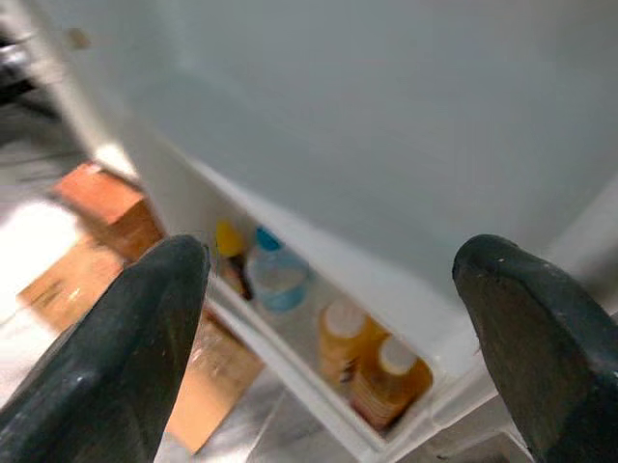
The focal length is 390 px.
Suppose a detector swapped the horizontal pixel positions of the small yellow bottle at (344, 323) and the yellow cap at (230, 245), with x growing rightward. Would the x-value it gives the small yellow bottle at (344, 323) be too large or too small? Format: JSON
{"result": "too small"}
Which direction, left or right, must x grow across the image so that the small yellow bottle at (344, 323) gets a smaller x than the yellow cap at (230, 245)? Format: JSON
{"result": "left"}
